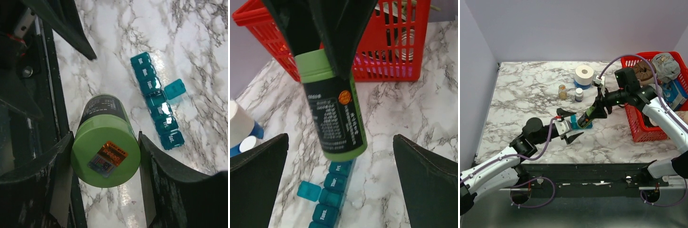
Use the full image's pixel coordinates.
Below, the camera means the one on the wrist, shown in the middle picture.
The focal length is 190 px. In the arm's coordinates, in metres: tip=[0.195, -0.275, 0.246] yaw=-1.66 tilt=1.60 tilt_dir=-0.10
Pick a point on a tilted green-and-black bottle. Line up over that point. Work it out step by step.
Tilted green-and-black bottle: pixel (335, 119)
Going straight down, the gripper lands at: (384, 212)
Gap right in the picture ≈ -0.006 m
Gap up in the picture ≈ 0.027 m
Picture right, in the arm's axes = (cos(yaw), sin(yaw)) = (cos(-1.66), sin(-1.66)) = (-0.089, -0.996)
Picture up, in the arm's axes = (-sin(yaw), cos(yaw)) = (0.996, -0.089)
Move = gap right * picture right + gap up * picture up = -0.006 * (-0.089, -0.996) + 0.027 * (0.996, -0.089) = (0.027, 0.004) m
Target = tip + move = (0.195, -0.275) + (0.027, 0.004) = (0.222, -0.271) m
Distance to move = sqrt(0.027^2 + 0.004^2) = 0.027 m
Lined up before moving (within 0.02 m)? 0.027 >= 0.02, so no
